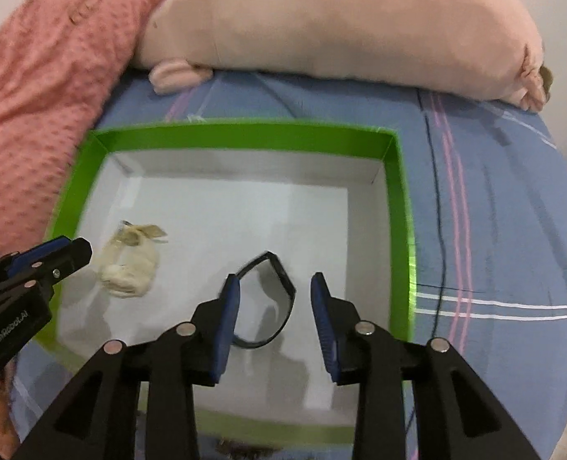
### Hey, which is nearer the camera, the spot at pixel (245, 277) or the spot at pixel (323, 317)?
the spot at pixel (323, 317)

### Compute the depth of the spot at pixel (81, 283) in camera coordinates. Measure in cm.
around 19.3 centimeters

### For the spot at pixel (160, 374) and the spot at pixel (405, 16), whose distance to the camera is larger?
the spot at pixel (405, 16)

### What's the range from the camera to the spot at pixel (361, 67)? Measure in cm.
around 24.7 centimeters

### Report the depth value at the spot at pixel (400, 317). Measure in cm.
around 13.1 centimeters

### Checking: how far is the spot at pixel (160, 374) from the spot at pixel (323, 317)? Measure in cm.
around 6.2 centimeters

